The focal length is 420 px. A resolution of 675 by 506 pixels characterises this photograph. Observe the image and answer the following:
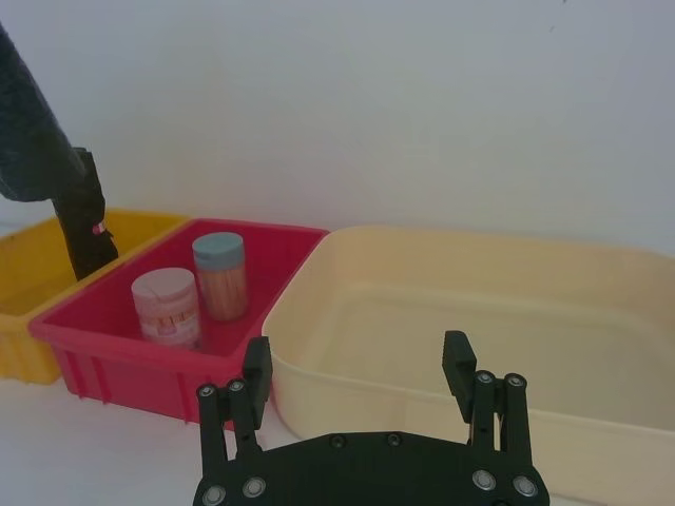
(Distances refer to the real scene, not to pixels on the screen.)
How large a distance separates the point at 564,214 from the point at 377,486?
45.1 cm

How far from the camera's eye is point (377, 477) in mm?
102

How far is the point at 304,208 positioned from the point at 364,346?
0.701ft

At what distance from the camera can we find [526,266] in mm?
450

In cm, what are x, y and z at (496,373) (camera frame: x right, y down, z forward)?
(13.9, 10.7, 36.4)

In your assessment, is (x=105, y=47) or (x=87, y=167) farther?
(x=105, y=47)

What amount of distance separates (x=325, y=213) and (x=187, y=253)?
0.17 meters

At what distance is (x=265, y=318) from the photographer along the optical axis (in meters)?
0.31

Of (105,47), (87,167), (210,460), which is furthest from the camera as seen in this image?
(105,47)

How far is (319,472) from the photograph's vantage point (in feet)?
0.34

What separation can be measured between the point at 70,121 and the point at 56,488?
49.0cm

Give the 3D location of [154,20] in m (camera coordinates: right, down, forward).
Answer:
(-0.216, -0.273, 0.485)

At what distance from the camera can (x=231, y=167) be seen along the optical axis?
0.54 metres

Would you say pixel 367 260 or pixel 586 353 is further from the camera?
pixel 367 260

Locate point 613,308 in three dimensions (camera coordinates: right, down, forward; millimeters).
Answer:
(294, 60, 440)

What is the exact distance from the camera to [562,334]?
413 mm

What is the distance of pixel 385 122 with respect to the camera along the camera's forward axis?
47.0cm

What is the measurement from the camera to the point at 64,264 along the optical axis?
1.716 ft

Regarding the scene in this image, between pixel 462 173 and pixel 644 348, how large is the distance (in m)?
0.25

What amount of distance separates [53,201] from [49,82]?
0.23m

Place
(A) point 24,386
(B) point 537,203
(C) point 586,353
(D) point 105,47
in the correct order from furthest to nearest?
1. (D) point 105,47
2. (B) point 537,203
3. (C) point 586,353
4. (A) point 24,386

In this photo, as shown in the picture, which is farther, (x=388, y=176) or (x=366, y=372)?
(x=388, y=176)

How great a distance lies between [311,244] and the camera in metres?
0.48
